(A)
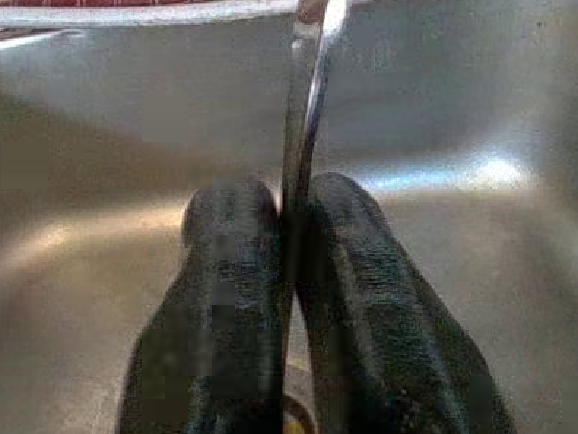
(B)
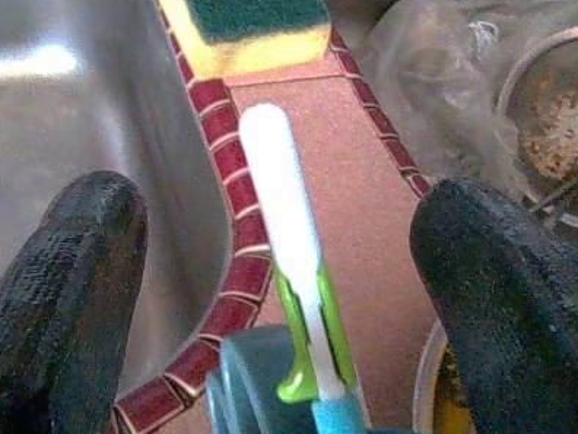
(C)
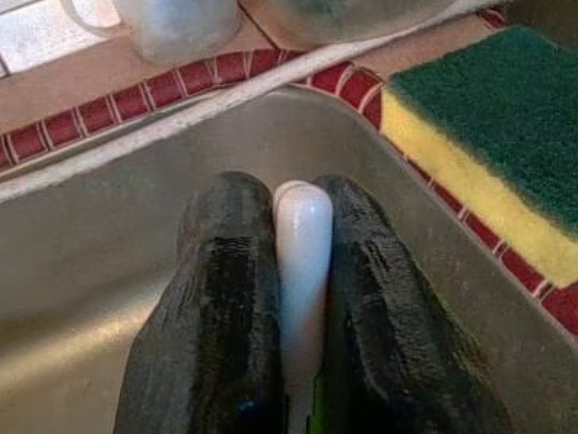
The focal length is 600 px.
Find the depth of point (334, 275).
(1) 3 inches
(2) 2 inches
1
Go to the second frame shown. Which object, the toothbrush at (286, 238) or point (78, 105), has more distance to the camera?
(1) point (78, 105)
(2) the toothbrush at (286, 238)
1
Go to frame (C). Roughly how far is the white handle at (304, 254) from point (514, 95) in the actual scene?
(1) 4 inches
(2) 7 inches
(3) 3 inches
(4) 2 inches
2
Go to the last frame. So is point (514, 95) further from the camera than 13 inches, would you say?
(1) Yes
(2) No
2
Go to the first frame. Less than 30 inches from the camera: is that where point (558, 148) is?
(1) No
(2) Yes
2
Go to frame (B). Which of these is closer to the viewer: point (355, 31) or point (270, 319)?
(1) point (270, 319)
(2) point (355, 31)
1
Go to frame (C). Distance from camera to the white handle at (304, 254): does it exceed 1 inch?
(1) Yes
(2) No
1
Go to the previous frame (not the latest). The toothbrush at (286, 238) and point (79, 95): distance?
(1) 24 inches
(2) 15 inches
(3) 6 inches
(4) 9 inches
2
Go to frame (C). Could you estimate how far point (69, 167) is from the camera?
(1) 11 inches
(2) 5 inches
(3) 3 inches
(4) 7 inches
1
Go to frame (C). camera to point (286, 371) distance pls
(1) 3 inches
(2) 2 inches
1
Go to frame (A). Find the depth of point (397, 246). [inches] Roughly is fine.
3 inches.
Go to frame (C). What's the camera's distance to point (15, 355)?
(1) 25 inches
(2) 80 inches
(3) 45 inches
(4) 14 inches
4
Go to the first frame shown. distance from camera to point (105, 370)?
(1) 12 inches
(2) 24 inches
1
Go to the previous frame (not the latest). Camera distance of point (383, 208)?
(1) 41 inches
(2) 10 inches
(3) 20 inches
2
